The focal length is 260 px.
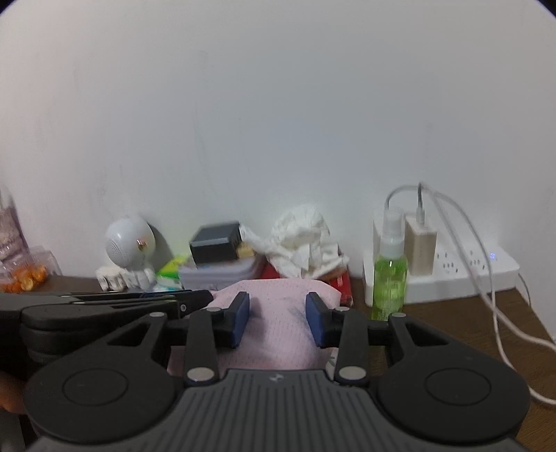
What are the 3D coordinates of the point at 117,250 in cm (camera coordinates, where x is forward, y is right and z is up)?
(33.0, -23.8, -2.0)

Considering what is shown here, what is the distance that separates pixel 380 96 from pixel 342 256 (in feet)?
0.615

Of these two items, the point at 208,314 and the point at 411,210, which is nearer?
the point at 208,314

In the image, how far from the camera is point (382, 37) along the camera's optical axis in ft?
0.695

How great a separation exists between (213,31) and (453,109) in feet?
1.014

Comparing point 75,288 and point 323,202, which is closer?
point 323,202

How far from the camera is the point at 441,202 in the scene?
0.271 meters

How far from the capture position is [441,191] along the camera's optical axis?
26.7cm

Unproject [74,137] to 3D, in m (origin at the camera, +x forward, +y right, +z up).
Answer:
(0.356, -0.395, 0.191)

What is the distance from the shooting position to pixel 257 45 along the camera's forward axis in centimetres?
24.8

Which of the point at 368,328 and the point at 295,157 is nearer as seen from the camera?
the point at 368,328

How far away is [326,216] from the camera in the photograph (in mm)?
317

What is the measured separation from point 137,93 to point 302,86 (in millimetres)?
243

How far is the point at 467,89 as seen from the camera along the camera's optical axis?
208 mm

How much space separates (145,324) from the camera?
77 millimetres

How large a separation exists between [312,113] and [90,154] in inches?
15.44

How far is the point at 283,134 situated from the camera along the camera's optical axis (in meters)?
0.289

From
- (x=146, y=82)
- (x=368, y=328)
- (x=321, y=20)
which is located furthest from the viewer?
(x=146, y=82)

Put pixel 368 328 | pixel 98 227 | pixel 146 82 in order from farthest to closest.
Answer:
pixel 98 227, pixel 146 82, pixel 368 328

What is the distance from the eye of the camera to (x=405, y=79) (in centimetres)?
22.7

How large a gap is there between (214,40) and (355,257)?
1.113 feet

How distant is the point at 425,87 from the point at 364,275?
24.2cm

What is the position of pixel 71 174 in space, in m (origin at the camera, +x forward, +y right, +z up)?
(0.392, -0.423, 0.127)
